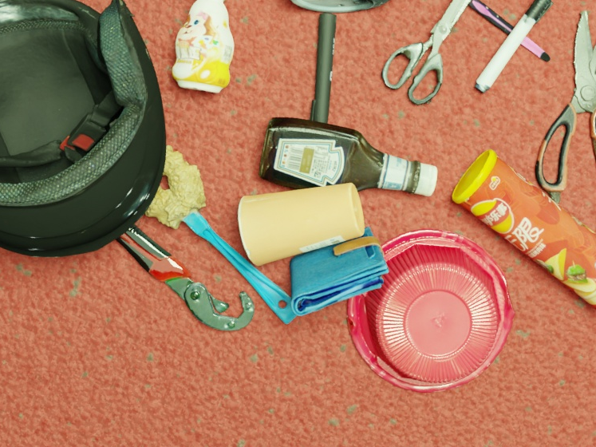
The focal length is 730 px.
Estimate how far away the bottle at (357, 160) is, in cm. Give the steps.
Opposite edges: (262, 149), (438, 171)
Real size across the view ≈ 19.8 cm
Apparent size = √((438 - 262)² + (171 - 149)²) = 177 px
Distance = focal length · real size / apparent size = 730 · 19.8 / 177 = 81.7 cm
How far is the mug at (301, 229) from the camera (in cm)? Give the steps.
Opposite edges: (239, 234), (363, 213)
Real size across the view ≈ 13.6 cm
Apparent size = √((363 - 239)² + (234 - 213)²) = 126 px
Distance = focal length · real size / apparent size = 730 · 13.6 / 126 = 78.8 cm
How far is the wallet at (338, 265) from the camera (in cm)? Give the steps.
Opposite edges: (291, 287), (383, 254)
Real size across the view ≈ 10.5 cm
Apparent size = √((383 - 291)² + (287 - 254)²) = 98 px
Distance = focal length · real size / apparent size = 730 · 10.5 / 98 = 78.2 cm
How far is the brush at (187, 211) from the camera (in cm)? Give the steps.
Opposite edges: (152, 203), (296, 316)
Real size across the view ≈ 20.6 cm
Apparent size = √((296 - 152)² + (316 - 203)²) = 183 px
Distance = focal length · real size / apparent size = 730 · 20.6 / 183 = 82.2 cm
